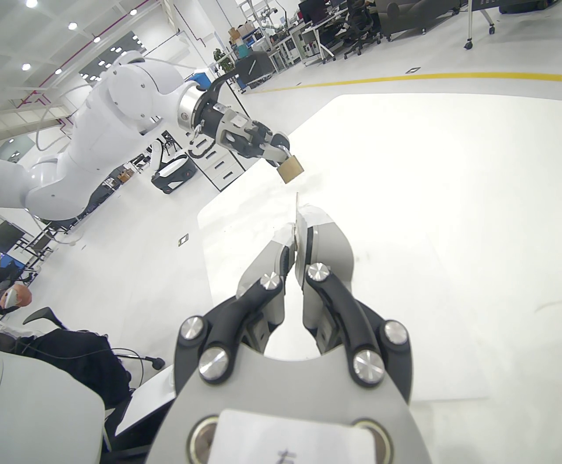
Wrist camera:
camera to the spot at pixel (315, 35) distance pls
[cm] 428.9 centimeters from the camera.
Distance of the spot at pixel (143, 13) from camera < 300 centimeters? No
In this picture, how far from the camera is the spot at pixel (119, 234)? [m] Its depth is about 3.499 meters.
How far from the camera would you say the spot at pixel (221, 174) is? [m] Roughly 2.450 meters from the viewpoint.
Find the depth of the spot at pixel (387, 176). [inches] I'd estimate 13.4 inches.
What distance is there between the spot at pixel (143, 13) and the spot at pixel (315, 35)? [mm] roughly 4317 millimeters
